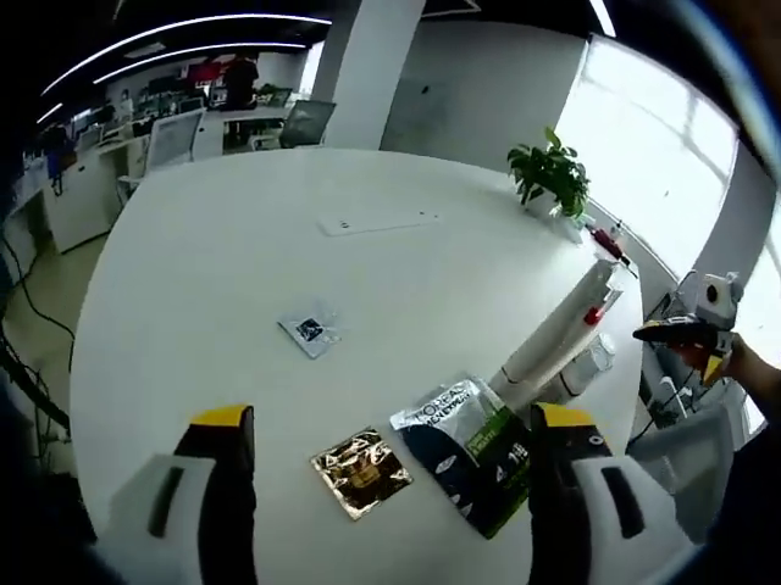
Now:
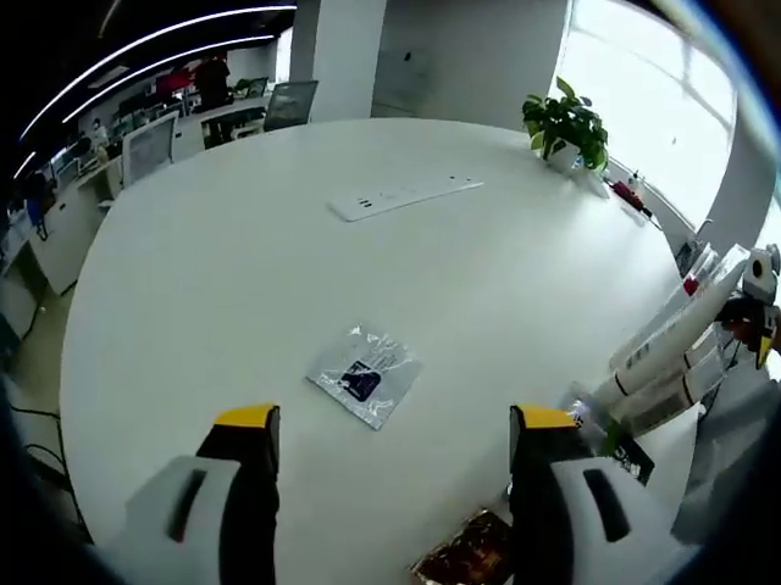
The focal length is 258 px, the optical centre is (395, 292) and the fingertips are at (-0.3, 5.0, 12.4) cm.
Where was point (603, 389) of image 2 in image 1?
[496, 376]
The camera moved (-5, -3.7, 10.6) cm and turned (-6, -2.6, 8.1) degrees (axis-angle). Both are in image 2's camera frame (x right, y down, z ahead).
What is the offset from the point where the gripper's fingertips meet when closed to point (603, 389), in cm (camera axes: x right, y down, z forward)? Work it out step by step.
In image 1: (496, 376)
Lens distortion: too large to triangulate
Depth ≈ 16.1 cm
Right of the camera ≈ 18.5 cm
Down from the camera ≈ 8.6 cm
From the fingertips = (right, down, depth) − fingertips = (18.5, 8.6, 16.1) − (-0.3, 5.0, 12.4) = (18.8, 3.6, 3.7) cm
Between the fingers? no
